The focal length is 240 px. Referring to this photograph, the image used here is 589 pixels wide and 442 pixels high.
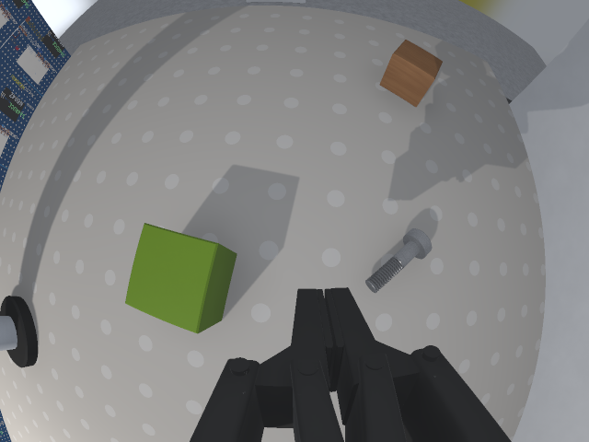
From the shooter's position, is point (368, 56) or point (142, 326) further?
point (368, 56)

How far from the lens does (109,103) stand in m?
0.206

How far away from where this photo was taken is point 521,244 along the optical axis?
17.5 centimetres

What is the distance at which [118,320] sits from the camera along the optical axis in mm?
149

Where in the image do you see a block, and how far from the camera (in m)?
(180, 278), 0.114 m

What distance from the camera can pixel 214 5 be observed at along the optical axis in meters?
1.580

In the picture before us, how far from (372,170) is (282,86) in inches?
4.75

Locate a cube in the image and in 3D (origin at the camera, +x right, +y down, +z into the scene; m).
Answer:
(410, 72), at (0.110, -0.140, 0.176)

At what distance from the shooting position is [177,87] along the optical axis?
0.209 m

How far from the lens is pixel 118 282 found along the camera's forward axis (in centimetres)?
15.8

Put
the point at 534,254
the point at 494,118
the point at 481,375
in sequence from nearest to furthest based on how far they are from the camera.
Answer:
the point at 481,375
the point at 534,254
the point at 494,118

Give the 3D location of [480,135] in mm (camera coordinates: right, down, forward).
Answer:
(217, -99, 206)

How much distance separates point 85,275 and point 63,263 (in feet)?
0.135

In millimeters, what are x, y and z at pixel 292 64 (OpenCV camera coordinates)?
(-2, -167, 218)

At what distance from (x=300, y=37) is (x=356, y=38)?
0.073 metres

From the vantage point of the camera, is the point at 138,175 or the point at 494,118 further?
the point at 494,118

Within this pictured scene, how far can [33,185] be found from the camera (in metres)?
0.178

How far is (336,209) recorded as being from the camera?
0.584 feet

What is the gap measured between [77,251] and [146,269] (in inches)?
5.31

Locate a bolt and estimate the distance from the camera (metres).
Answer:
(400, 259), 0.153 metres
